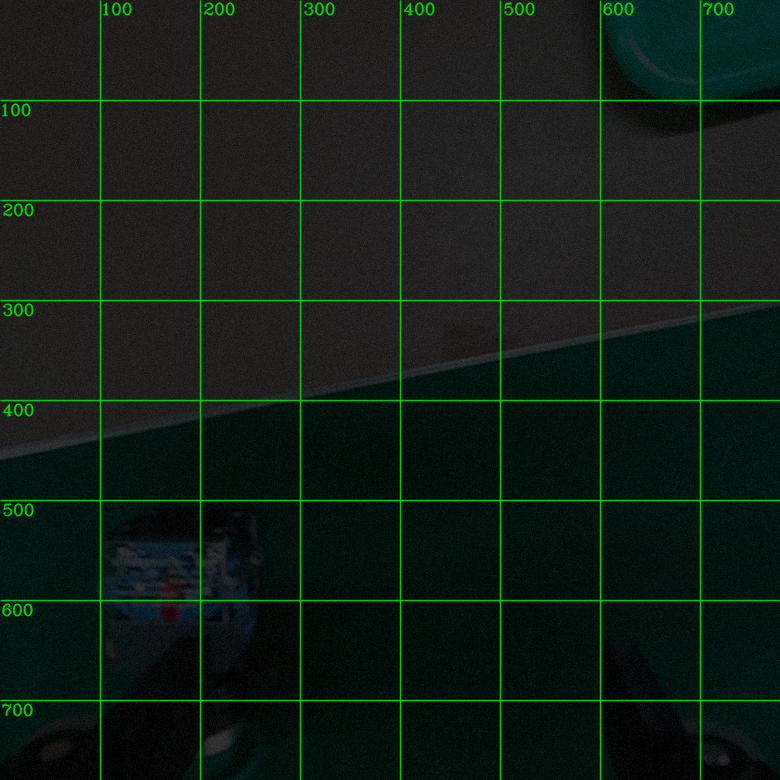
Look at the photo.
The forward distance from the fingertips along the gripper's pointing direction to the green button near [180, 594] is 1.4 centimeters.
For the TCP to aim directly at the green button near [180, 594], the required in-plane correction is 6.2 centimeters to the left and 1.1 centimeters up.
